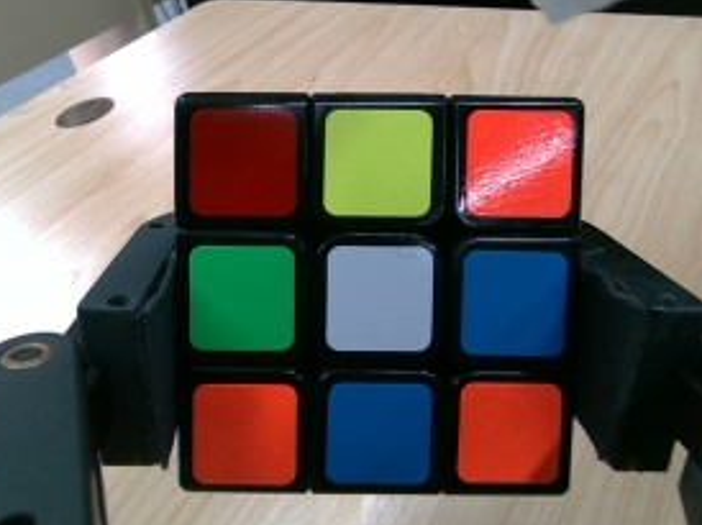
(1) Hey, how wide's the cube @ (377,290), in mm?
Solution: 58 millimeters
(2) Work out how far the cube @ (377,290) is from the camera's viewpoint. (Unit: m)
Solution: 0.080 meters
